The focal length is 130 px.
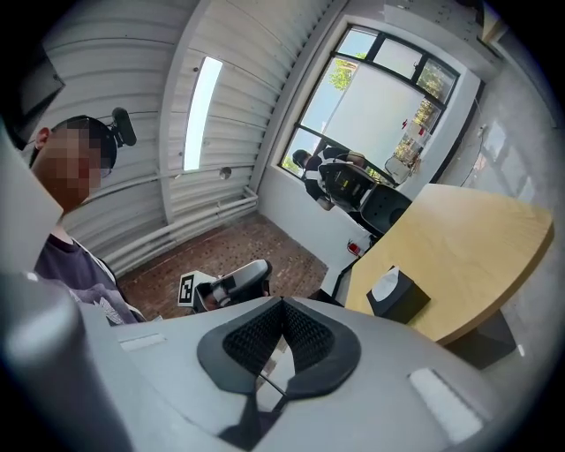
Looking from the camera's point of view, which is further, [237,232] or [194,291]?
[237,232]

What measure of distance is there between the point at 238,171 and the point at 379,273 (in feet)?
8.648

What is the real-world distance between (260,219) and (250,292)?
2.851 meters

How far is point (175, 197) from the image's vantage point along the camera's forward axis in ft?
5.308

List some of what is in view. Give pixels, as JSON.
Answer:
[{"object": "table", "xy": [468, 248]}, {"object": "tissue box", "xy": [403, 298]}]

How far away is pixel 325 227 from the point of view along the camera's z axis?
2.535 metres

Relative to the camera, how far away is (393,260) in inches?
16.07

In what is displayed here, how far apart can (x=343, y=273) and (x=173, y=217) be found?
324.1 centimetres

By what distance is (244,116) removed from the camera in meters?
1.635

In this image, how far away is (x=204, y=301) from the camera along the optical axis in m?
0.196

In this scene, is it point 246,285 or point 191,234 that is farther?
point 191,234

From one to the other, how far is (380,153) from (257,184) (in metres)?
2.444

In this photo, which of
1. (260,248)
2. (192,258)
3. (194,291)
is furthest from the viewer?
(260,248)

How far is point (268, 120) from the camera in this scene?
80.25 inches

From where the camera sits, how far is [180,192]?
165.6cm

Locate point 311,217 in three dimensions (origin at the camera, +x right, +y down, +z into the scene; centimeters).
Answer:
(54.8, -21.7, 261.5)

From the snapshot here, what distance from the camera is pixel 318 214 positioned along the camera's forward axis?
99.19 inches

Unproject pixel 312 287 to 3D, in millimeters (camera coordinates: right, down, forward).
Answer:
(521, 1047, 2234)
